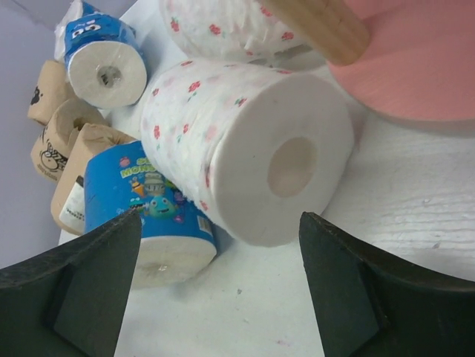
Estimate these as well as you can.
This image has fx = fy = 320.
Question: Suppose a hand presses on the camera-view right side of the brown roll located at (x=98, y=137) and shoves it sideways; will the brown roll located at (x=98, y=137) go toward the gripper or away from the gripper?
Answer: Away from the gripper

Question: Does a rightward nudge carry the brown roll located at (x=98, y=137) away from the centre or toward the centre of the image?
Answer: Toward the centre

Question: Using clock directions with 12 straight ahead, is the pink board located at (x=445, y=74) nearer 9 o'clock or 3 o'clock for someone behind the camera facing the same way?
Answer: 3 o'clock

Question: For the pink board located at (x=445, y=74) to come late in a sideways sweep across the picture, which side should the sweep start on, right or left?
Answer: Left

